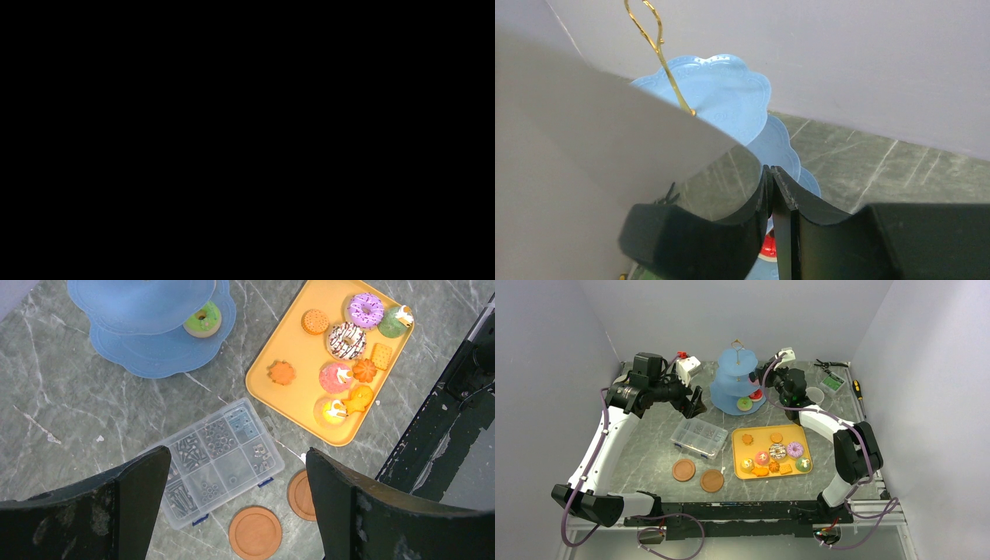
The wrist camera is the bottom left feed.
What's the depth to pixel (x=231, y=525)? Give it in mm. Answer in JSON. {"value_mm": 425}
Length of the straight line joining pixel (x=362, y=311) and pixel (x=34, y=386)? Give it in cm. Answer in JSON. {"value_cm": 59.8}
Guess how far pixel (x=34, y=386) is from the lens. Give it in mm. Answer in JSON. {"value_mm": 433}
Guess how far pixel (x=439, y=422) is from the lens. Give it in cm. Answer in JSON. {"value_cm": 47.2}
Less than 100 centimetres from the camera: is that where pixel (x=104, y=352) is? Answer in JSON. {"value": true}
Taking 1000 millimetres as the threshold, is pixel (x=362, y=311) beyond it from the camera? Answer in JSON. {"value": false}
